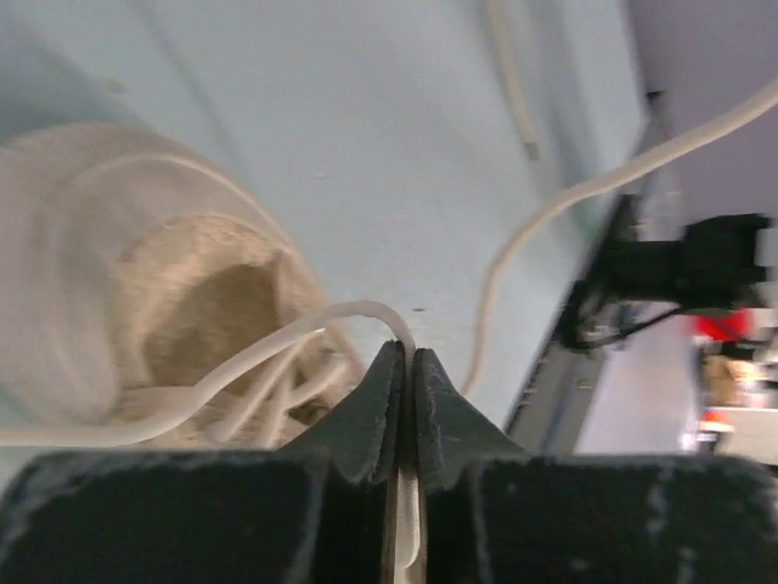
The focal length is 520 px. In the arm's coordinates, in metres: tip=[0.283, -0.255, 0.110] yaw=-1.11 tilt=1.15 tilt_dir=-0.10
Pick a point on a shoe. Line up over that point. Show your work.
Shoe: pixel (122, 270)
Where the gripper would land: (305, 345)
Offset right in the image ≈ -0.056 m
Offset up in the image ≈ 0.023 m
Image right, in the arm's axes = (cos(yaw), sin(yaw)) = (cos(-1.11), sin(-1.11)) = (0.445, -0.896)
Image up, in the arm's axes = (-sin(yaw), cos(yaw)) = (0.896, 0.445)
Move = offset right × image right + offset up × image up = -0.056 × (0.445, -0.896) + 0.023 × (0.896, 0.445) = (-0.004, 0.060) m
Goal = tip + move = (0.283, -0.255) + (-0.004, 0.060) = (0.279, -0.195) m
Distance to move = √((-0.004)² + 0.060²) = 0.060 m
Lined up before the move (within 0.02 m)? 0.060 ≥ 0.02, so no
